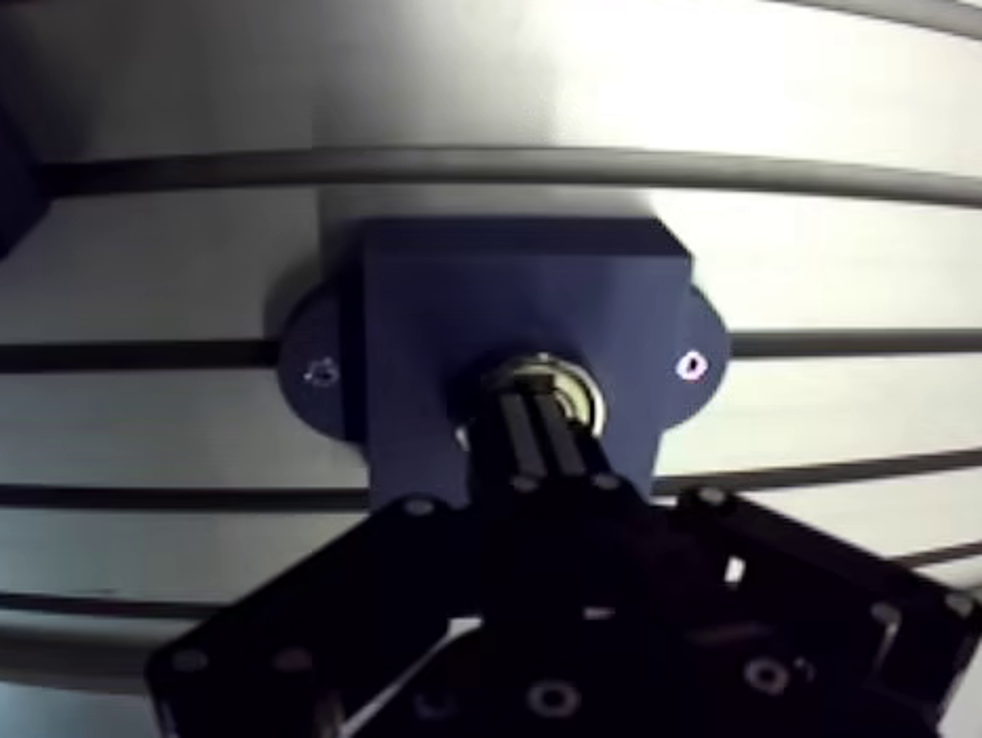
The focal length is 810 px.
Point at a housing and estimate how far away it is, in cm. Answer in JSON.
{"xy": [433, 306], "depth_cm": 17.7}
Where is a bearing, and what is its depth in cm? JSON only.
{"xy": [557, 386], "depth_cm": 17.8}
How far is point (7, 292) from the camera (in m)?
0.20
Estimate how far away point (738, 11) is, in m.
0.17
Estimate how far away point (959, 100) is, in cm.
17.5
